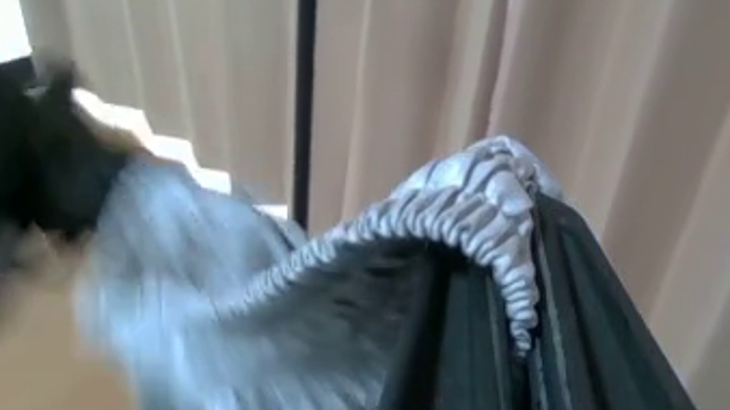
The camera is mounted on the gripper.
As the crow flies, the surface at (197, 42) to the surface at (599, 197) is 757 mm.
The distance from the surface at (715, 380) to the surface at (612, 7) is 518 mm.
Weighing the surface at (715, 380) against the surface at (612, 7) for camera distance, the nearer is the surface at (612, 7).
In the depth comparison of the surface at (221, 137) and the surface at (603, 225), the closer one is the surface at (603, 225).
